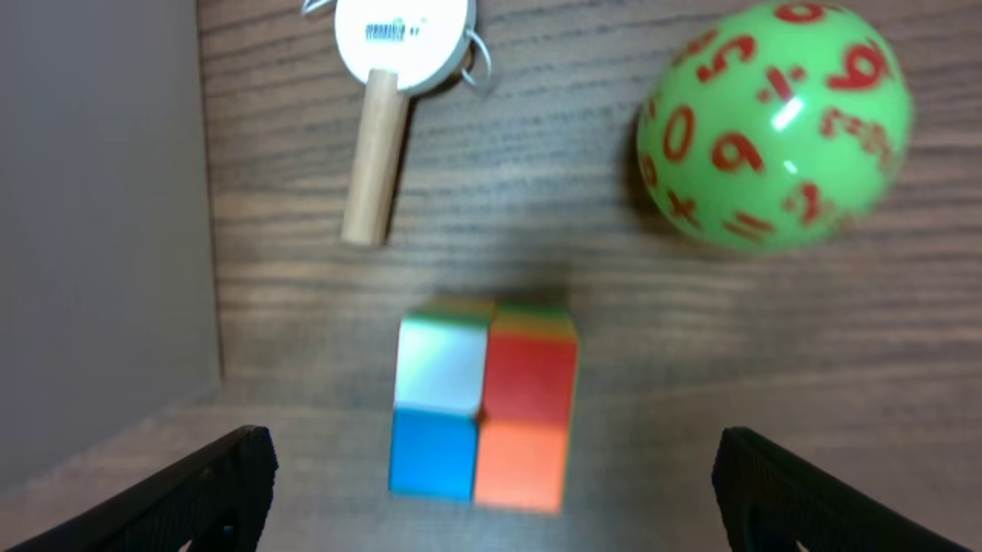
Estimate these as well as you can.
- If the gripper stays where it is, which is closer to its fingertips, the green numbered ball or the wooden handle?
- The green numbered ball.
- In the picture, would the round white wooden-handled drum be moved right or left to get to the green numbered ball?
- Right.
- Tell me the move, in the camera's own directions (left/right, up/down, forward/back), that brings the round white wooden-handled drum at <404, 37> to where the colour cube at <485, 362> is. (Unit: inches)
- Right 1.0 inches, down 4.0 inches, back 1.1 inches.
